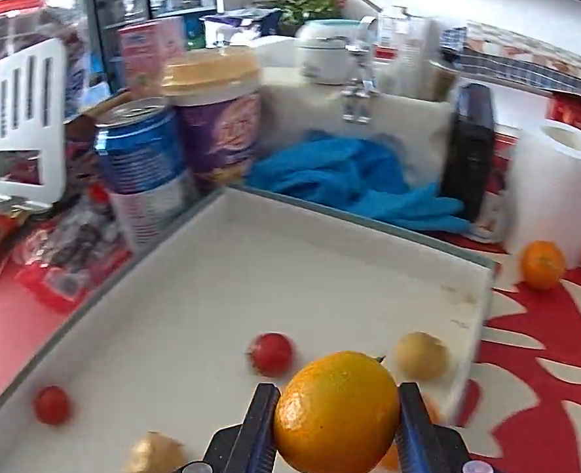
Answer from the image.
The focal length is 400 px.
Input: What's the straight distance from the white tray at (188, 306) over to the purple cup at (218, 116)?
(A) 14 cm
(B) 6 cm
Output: (A)
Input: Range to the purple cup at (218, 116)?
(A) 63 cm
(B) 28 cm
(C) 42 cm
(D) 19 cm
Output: (B)
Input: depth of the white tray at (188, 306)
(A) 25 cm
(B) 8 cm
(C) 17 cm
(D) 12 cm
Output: (A)
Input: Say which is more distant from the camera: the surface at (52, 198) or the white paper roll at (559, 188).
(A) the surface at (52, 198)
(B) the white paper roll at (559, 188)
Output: (A)
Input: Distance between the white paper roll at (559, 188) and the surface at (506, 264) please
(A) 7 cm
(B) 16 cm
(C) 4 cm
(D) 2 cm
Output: (A)
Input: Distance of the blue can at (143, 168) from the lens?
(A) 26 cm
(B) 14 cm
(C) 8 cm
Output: (A)
